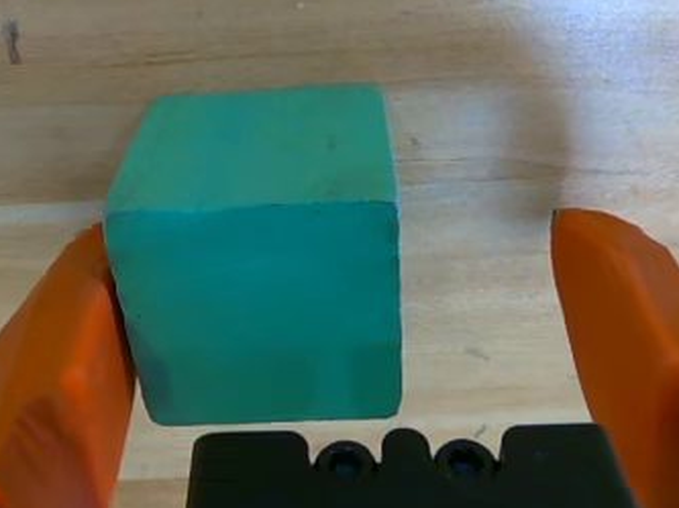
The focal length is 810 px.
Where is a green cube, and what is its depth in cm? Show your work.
Pixel: (251, 215)
Edges: (110, 264), (399, 249)
Span in the image = √((399 - 110)² + (264 - 249)²) = 289 px
Actual span ≈ 4.0 cm
Depth = focal length × actual span / span in the image = 810 × 4.0 / 289 = 11.2 cm
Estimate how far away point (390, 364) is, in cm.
11.9
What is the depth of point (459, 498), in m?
0.071
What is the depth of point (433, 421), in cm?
18.2
